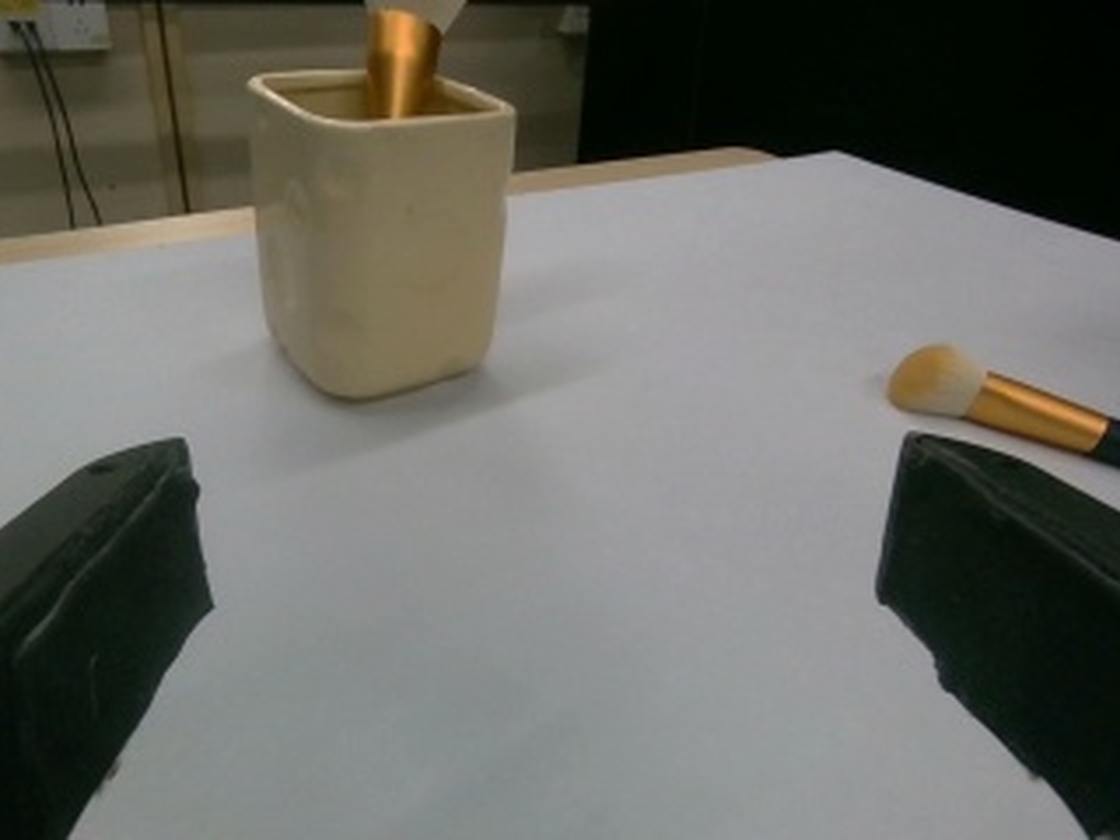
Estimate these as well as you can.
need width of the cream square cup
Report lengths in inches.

3.7 inches.

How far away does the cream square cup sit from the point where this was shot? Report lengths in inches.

10.1 inches.

